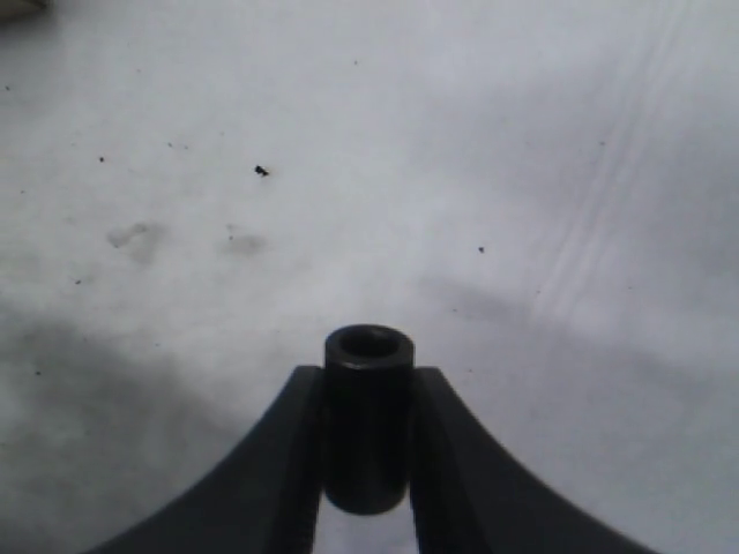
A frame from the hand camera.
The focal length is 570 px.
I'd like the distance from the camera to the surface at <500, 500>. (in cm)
7.2

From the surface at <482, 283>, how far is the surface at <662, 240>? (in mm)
51

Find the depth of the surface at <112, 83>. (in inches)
6.9

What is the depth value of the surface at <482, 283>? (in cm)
16.8

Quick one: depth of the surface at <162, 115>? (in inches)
6.8

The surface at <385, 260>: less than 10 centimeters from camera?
Nope.

